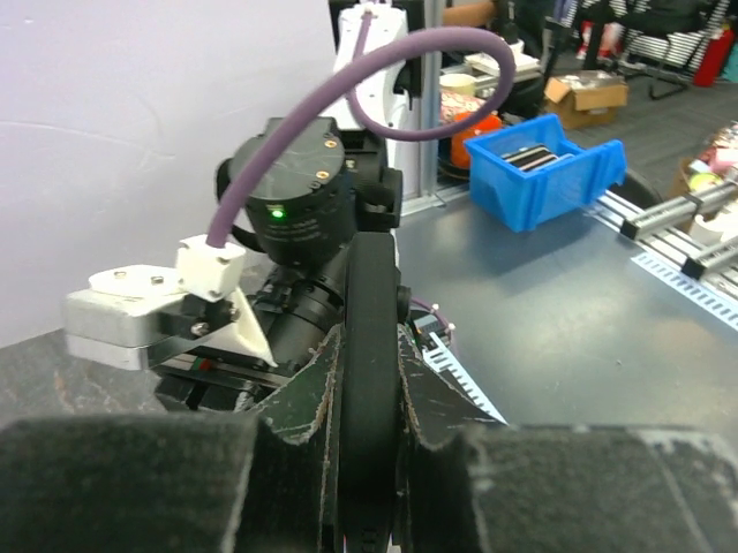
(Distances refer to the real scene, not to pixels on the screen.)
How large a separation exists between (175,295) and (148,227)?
0.571 m

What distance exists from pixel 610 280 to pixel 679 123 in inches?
114.81

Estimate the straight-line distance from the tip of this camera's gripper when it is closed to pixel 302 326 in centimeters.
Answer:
10.1

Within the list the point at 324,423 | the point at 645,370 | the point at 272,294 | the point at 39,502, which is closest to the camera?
the point at 39,502

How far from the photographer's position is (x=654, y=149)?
8.617 feet

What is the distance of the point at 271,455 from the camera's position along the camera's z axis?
39 mm

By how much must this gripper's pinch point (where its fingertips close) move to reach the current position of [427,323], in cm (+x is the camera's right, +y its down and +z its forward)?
(7.1, 4.2, 46.0)

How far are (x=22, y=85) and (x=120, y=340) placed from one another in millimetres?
533

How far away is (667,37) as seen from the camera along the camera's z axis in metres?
3.329

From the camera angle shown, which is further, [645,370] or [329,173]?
[645,370]

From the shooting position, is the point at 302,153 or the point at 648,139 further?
the point at 648,139

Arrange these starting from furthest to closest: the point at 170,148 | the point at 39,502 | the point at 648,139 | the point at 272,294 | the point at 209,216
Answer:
the point at 648,139
the point at 209,216
the point at 170,148
the point at 272,294
the point at 39,502

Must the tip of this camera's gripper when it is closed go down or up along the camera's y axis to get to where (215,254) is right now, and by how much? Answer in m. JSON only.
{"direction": "up", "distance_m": 0.027}

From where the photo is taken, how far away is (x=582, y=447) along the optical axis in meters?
0.032

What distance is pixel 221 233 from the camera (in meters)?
0.156

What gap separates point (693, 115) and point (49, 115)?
11.750 feet

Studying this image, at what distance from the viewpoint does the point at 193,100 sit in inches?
23.67

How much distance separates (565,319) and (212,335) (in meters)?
0.523

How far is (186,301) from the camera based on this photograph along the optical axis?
0.530ft

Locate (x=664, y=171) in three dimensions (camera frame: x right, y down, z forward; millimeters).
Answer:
(1563, -579, 2420)

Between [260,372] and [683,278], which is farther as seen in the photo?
[683,278]

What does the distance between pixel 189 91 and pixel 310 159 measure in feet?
1.566

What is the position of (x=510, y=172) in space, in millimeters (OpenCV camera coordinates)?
(204, -161, 685)

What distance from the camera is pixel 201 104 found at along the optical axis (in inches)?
23.91

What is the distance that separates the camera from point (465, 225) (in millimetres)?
777

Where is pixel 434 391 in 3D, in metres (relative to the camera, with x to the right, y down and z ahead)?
(0.012, 0.023, 0.090)

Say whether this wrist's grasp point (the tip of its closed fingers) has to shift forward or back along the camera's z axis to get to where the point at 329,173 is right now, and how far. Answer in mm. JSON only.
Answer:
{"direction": "forward", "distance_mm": 58}
